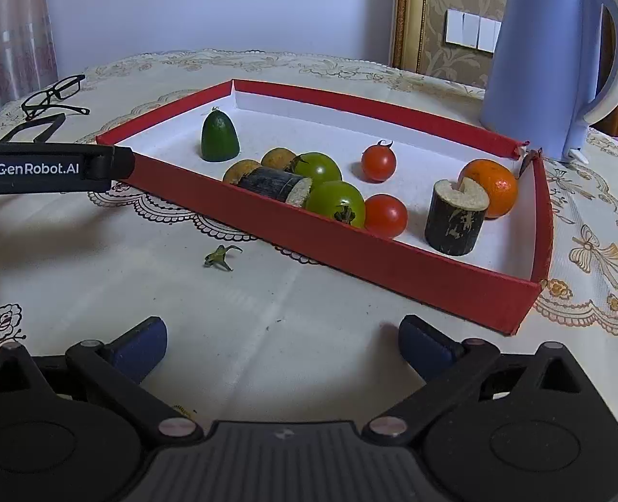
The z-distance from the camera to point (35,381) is 0.059 m.
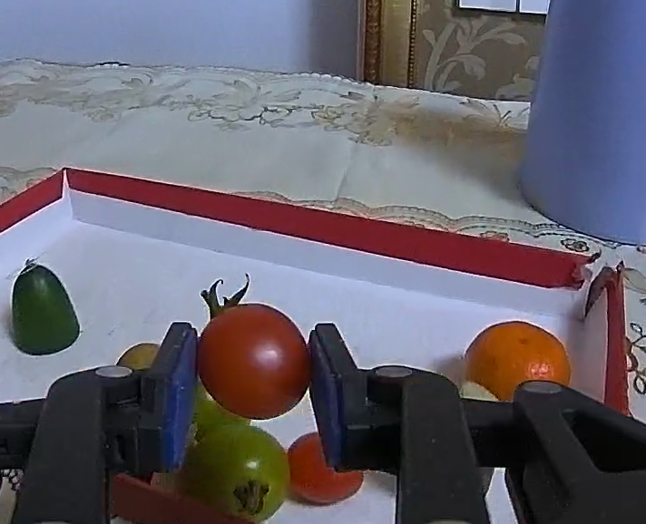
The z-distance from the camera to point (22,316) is 0.281 m.
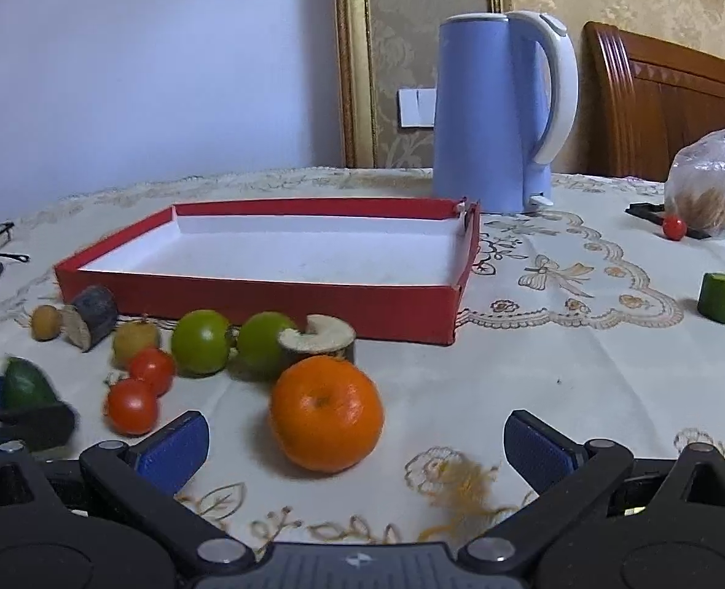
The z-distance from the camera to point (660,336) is 0.239 m.
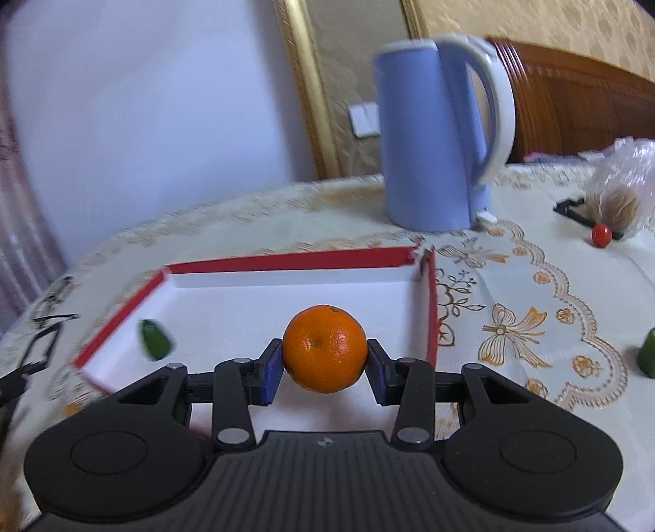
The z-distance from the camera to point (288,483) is 0.044 m.
